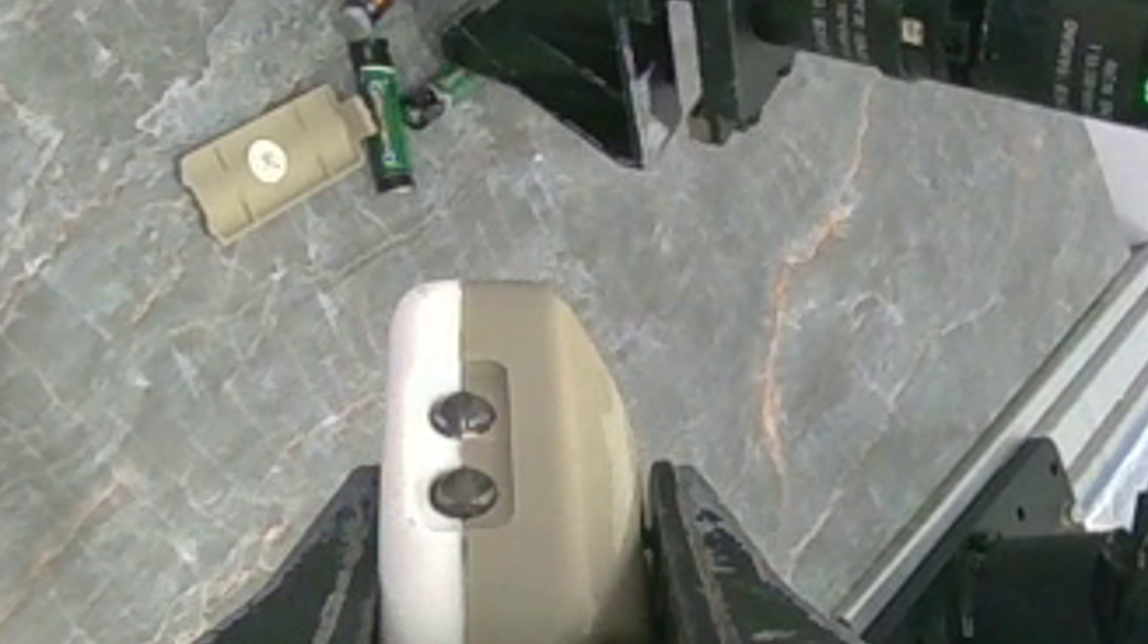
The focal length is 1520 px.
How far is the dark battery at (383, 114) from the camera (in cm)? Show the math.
Actual size ≈ 4.3 cm
Edge pixels: (372, 36), (394, 189)
Apparent size = √((394 − 372)² + (189 − 36)²) = 155 px
Depth = focal length × actual size / apparent size = 1520 × 4.3 / 155 = 42.2 cm
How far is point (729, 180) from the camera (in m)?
0.541
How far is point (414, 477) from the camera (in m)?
0.117
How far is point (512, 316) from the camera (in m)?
0.126
